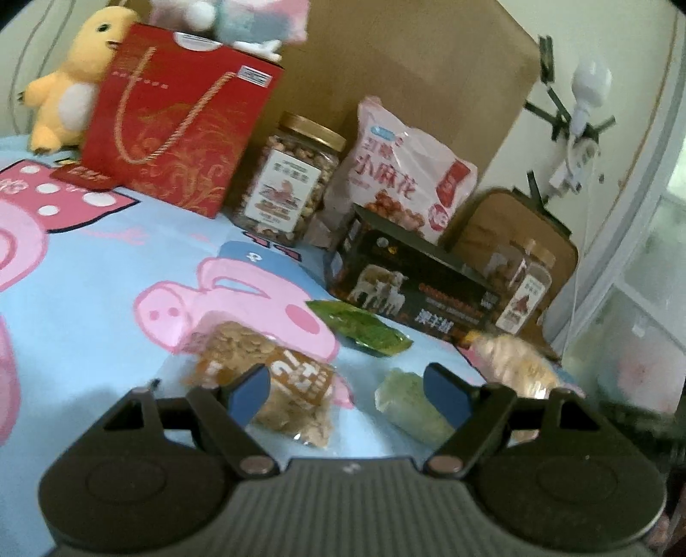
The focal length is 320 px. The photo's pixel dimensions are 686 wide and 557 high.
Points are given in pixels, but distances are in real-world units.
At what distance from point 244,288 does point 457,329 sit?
0.823ft

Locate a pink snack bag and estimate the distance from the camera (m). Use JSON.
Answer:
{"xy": [411, 175], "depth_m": 0.435}

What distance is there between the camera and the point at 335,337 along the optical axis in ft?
0.87

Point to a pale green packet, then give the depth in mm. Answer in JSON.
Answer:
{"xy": [411, 405], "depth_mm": 203}

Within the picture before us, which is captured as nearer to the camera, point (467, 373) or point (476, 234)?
point (467, 373)

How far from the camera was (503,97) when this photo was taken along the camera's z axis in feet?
1.46

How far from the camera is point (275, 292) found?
10.96 inches

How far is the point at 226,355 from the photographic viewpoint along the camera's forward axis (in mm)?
171

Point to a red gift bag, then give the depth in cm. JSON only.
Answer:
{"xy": [180, 124], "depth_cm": 28.0}

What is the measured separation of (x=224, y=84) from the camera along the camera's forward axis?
0.884 feet

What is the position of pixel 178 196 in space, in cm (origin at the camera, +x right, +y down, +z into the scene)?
(-20.4, -11.5, 32.6)

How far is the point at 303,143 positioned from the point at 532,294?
40.8cm

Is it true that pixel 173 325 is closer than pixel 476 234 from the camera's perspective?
Yes

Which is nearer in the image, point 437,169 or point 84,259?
point 84,259

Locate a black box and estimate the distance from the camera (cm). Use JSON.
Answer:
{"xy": [411, 287], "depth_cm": 33.7}

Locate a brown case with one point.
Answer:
[514,231]

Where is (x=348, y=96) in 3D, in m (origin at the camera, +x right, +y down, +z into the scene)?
(-0.005, -0.297, 0.415)

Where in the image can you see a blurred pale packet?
(509, 360)

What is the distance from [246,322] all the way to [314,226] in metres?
0.26

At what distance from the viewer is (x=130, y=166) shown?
28.6 centimetres

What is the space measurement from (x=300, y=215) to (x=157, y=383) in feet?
0.93

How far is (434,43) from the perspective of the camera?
1.252 feet

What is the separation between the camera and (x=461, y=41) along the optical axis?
0.38 meters
